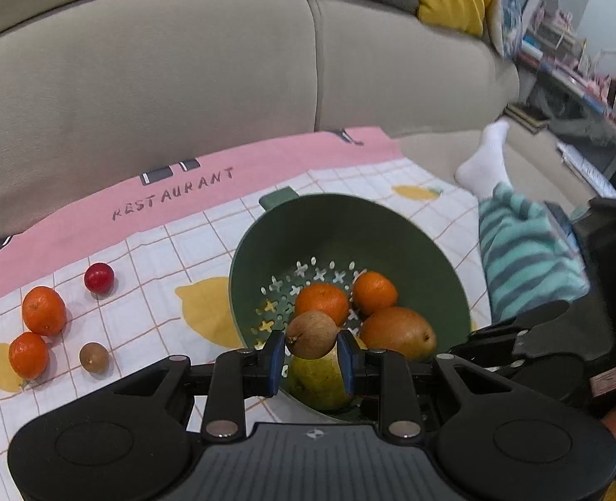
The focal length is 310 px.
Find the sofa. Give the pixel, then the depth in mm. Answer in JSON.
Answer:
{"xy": [187, 81], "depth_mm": 358}

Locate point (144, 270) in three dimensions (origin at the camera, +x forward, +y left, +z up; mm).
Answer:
(278, 162, -19)

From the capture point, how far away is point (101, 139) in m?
0.323

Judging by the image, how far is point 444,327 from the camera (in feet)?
0.811

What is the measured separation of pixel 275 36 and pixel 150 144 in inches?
9.80

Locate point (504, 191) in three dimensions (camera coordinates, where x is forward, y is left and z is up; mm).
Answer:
(385, -287, 90)

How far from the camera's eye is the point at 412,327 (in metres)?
0.227

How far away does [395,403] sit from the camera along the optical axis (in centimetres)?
6.9

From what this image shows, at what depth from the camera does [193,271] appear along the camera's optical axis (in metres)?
0.290

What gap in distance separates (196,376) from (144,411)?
3.1cm

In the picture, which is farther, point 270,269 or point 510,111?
point 510,111

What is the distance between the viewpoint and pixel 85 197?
332 millimetres

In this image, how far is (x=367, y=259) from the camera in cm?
31.5

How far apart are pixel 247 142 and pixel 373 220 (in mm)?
269

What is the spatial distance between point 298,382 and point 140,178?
336 millimetres

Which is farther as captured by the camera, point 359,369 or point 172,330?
point 172,330

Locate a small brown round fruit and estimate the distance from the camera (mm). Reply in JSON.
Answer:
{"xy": [311, 333], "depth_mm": 140}

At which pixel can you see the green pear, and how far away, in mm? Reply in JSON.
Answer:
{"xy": [319, 380], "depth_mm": 195}

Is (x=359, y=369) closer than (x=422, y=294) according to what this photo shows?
Yes

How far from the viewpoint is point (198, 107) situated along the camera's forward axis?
0.385 meters
